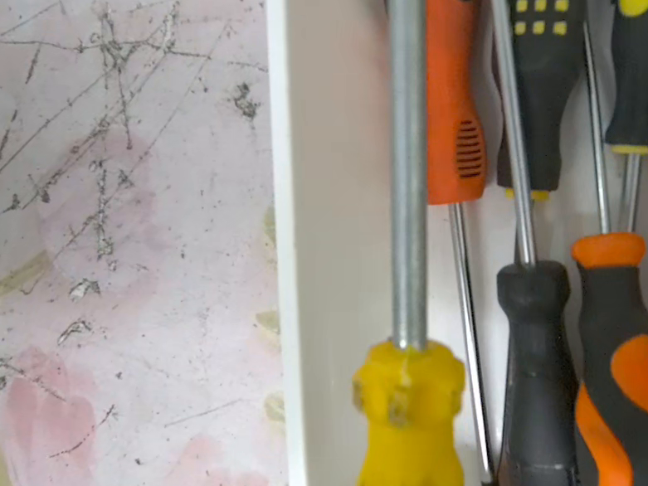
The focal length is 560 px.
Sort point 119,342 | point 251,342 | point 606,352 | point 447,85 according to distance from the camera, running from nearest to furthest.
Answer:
point 606,352, point 447,85, point 251,342, point 119,342

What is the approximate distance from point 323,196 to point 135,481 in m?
0.175

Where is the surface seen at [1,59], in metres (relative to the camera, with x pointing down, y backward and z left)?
(-0.078, -0.279, 0.144)

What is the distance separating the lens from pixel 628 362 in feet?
0.444

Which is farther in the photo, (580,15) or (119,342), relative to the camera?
(119,342)

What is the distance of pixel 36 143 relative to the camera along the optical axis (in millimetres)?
272

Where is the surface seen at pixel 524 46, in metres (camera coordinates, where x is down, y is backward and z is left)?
(-0.051, -0.147, -0.056)

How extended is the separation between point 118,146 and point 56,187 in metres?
0.039

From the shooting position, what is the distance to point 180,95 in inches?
9.30

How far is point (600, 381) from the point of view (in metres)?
0.138

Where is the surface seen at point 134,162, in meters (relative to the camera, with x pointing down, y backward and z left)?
(-0.031, -0.248, 0.077)

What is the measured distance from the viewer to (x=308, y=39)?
0.144 meters

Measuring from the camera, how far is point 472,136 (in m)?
0.165

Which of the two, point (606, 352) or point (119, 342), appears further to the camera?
point (119, 342)

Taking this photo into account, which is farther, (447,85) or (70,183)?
(70,183)

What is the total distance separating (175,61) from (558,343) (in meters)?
0.179

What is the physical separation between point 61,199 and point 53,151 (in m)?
0.020

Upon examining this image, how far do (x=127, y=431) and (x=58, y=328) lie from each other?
0.055m

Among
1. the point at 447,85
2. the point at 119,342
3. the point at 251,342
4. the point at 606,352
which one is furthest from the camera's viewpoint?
the point at 119,342

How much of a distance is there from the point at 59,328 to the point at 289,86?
0.618 ft

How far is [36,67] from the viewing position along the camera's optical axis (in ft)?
0.884

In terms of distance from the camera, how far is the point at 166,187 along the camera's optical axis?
0.794 ft

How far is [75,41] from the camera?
0.258 metres
